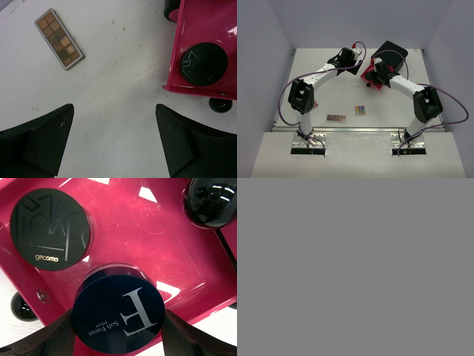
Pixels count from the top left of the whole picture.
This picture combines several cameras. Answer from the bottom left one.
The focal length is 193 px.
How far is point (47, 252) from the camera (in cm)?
15.1
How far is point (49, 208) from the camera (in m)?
0.144
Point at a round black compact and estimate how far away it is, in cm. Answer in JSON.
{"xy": [50, 228], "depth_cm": 14.7}
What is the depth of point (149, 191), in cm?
16.8
